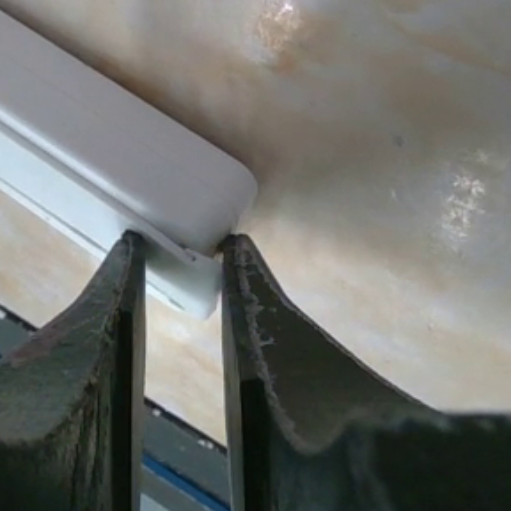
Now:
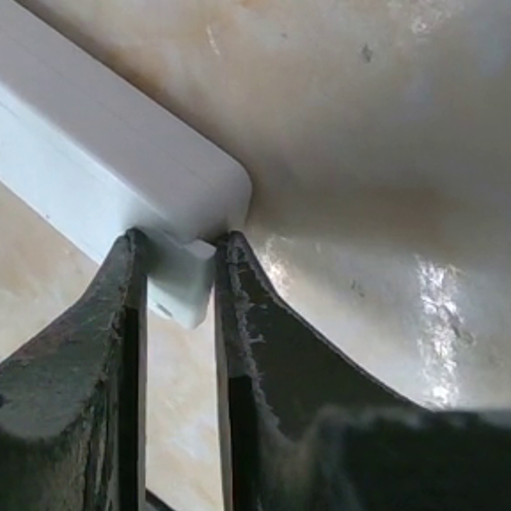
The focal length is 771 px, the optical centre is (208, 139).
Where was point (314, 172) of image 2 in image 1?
[319, 202]
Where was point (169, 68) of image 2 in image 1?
[172, 89]
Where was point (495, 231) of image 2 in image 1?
[487, 279]
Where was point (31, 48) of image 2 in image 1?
[19, 59]
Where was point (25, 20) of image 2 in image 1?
[6, 21]
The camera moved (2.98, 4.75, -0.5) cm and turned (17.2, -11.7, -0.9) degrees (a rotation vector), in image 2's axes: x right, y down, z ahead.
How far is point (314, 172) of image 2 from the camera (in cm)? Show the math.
In image 1: (319, 202)
Lens distortion: small
Corrected for the turn = (319, 202) rotated by (-17.2, 11.7, 0.9) degrees = (501, 463)
Parallax in y = 463 - 172 = 291 px
Pixels from centre = 463 - 139 = 324 px
Depth = (focal length × move down - pixels from centre × move ahead) / parallax = (771 × 4.75 - 324 × (-0.5)) / 291 = (3662.25 - (-162)) / 291 = 3824.25 / 291 = 13.1 cm
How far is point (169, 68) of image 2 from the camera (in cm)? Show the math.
In image 1: (172, 89)
Lens distortion: small
Corrected for the turn = (172, 89) rotated by (-17.2, 11.7, 0.9) degrees = (332, 326)
Parallax in y = 326 - 68 = 258 px
Pixels from centre = 326 - 139 = 187 px
Depth = (focal length × move down - pixels from centre × move ahead) / parallax = (771 × 4.75 - 187 × (-0.5)) / 258 = (3662.25 - (-93.5)) / 258 = 3755.75 / 258 = 14.6 cm
